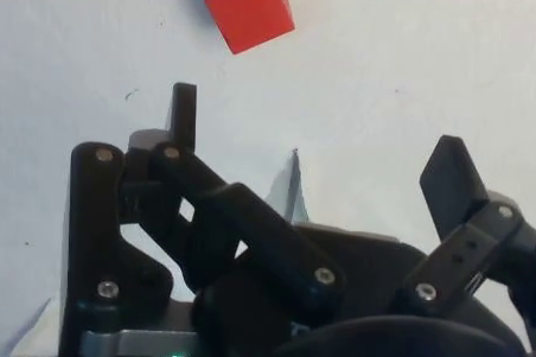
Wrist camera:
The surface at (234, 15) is 5 cm above the tabletop.
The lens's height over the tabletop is 50 cm.
